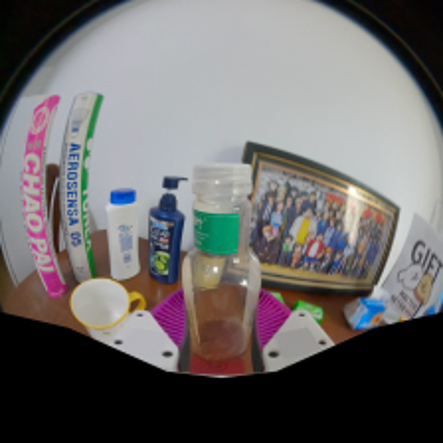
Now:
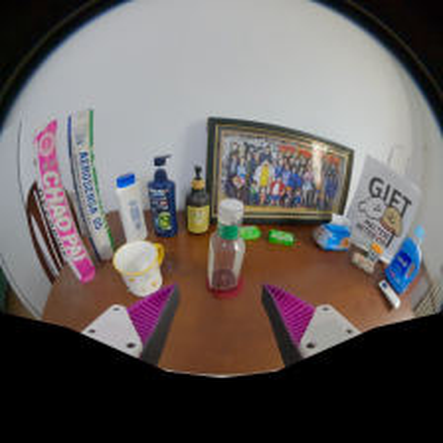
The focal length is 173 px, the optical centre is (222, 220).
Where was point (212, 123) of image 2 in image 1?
[250, 150]
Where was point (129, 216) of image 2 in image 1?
[117, 243]
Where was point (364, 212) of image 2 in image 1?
[402, 282]
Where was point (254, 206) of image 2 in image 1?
[282, 267]
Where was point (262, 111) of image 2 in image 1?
[310, 148]
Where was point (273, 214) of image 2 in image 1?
[304, 280]
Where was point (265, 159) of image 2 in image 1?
[309, 208]
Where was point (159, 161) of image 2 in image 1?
[169, 182]
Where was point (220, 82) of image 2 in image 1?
[265, 103]
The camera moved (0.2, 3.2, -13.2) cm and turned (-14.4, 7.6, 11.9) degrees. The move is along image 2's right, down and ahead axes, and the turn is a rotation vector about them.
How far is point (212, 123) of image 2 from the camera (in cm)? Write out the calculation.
Same point in image 1: (250, 150)
Lens distortion: too large to triangulate
Depth by eye: about 45.1 cm
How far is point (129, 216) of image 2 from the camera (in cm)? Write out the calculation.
Same point in image 1: (117, 243)
Lens distortion: too large to triangulate
Depth by eye: about 41.0 cm
